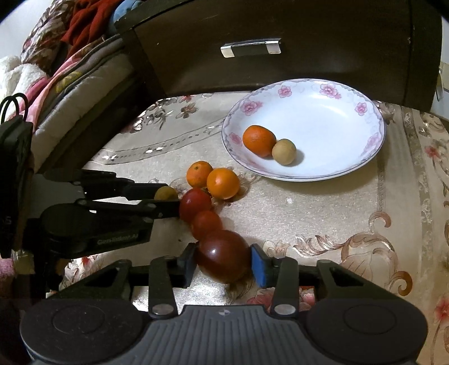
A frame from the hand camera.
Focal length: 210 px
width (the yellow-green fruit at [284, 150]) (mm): 23
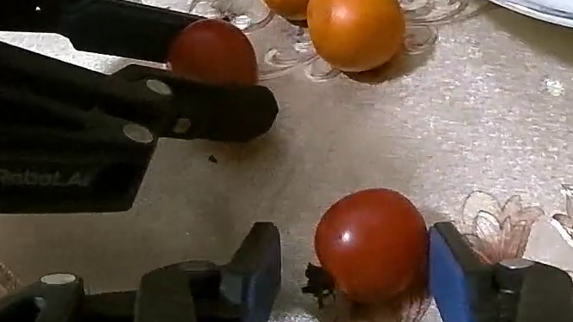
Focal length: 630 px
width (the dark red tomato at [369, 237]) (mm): 25
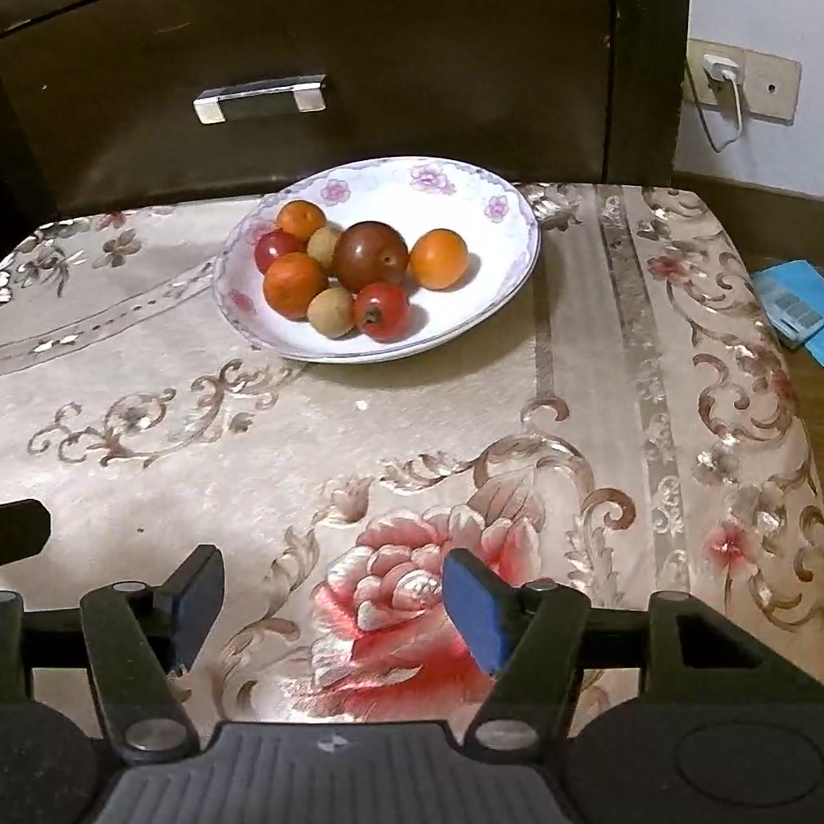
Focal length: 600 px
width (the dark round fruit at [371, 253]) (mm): 41
